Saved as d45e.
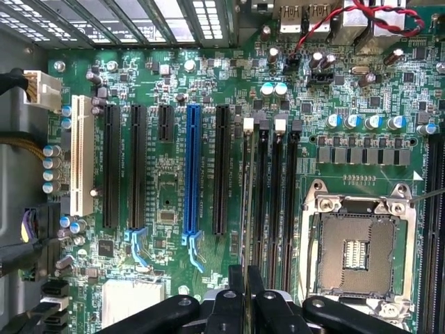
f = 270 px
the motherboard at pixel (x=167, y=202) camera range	8.0 inches
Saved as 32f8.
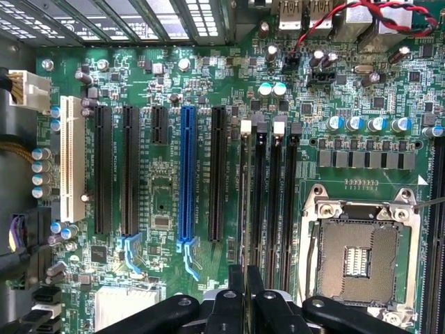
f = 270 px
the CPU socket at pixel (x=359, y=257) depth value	7.2 inches
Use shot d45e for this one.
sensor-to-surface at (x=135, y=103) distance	8.0 inches
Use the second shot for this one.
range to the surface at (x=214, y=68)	7.4 inches
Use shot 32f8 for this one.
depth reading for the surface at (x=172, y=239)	7.8 inches
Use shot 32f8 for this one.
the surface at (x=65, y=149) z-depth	7.3 inches
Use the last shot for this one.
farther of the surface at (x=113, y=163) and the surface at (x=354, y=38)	The surface at (x=113, y=163)
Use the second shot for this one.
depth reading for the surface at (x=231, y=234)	7.6 inches
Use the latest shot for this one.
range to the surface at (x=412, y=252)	7.1 inches
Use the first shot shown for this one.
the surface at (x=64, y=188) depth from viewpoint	8.2 inches
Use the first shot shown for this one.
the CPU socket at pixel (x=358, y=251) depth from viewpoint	7.5 inches
